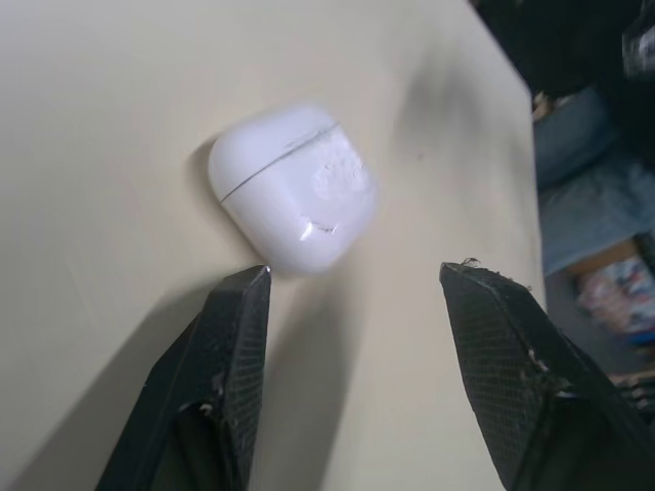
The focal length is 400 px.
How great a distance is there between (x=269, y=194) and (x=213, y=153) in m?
0.018

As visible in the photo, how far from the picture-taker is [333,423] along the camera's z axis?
4.15 inches

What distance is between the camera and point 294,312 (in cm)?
11.3

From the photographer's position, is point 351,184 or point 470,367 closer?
point 470,367

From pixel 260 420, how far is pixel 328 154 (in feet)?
0.238

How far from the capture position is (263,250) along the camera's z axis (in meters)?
0.103

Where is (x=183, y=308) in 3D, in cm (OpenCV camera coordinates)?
(-3.3, 1.4, 9.1)

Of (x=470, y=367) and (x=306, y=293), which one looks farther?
(x=306, y=293)

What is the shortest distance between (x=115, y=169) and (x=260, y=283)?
0.140 ft

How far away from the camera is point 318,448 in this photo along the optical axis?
9.9cm

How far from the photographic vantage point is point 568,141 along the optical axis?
925 mm

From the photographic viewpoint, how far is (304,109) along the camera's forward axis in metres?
0.120

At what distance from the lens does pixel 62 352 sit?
7.5 centimetres

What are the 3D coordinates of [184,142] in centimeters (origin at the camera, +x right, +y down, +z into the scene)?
(-3.8, -2.8, 10.7)

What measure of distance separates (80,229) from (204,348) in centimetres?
4.0

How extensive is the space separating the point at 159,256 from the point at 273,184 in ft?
0.102

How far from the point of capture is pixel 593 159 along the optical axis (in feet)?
2.997

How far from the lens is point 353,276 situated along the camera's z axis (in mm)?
134

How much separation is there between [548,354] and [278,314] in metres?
0.067

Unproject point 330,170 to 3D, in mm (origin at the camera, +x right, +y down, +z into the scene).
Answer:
(1, -21, 114)
